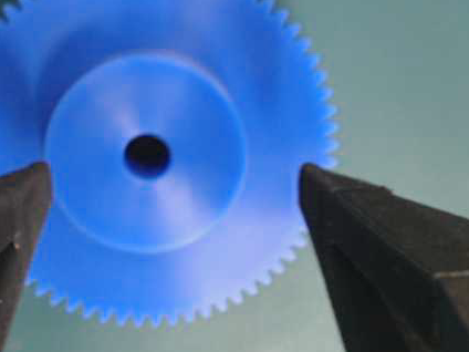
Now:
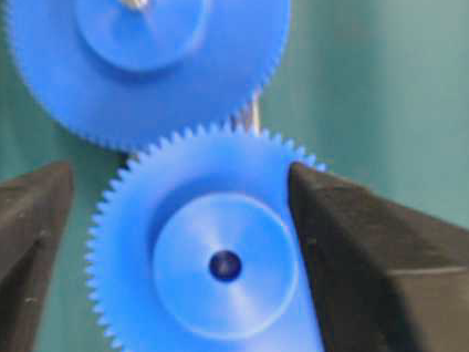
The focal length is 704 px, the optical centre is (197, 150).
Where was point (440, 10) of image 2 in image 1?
out of view
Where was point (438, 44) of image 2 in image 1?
out of view
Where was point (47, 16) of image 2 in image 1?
out of view
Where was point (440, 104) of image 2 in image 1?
out of view
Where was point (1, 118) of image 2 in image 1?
out of view
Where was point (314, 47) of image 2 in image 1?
out of view
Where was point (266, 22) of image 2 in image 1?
out of view
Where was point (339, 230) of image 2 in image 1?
on the gripper
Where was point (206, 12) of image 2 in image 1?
out of view
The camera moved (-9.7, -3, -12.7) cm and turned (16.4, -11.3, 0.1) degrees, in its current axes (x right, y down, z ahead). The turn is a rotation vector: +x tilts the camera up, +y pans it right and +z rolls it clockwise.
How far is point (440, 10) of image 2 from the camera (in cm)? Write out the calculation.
Same point in image 1: out of view, so can't triangulate
Depth ≈ 34.3 cm
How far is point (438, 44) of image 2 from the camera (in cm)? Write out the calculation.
Same point in image 1: out of view, so can't triangulate
Depth ≈ 34.1 cm
